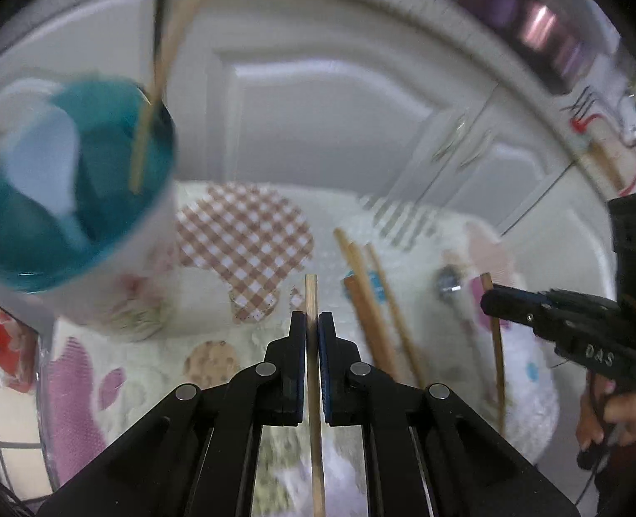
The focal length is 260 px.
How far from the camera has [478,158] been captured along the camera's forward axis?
1.246ft

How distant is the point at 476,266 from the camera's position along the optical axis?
29.7 cm

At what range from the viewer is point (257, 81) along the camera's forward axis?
230 mm

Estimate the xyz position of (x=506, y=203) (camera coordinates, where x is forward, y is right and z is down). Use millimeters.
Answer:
(523, 493, -142)

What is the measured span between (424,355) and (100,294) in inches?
9.32

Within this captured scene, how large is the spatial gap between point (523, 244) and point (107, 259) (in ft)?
2.938

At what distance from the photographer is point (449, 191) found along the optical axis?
0.458 meters

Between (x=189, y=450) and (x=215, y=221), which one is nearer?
(x=189, y=450)

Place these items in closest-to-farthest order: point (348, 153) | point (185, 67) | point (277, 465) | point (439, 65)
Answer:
point (277, 465), point (185, 67), point (439, 65), point (348, 153)

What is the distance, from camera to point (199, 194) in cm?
22.8

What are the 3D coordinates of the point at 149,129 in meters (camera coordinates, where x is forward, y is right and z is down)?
(0.098, -0.086, -0.067)

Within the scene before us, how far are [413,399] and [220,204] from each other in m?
0.224

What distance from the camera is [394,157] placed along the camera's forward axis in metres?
0.365

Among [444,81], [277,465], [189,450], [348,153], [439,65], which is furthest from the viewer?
[348,153]

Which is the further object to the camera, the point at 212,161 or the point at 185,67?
the point at 212,161

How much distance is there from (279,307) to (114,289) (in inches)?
5.06

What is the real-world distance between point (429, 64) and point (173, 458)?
383 mm

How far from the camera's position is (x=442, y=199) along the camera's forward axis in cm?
47.6

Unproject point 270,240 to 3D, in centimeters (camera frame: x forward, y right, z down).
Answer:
(22.4, -4.2, -1.6)

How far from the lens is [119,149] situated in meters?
0.109

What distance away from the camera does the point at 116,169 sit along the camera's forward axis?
11.3cm

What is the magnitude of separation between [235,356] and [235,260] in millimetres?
80
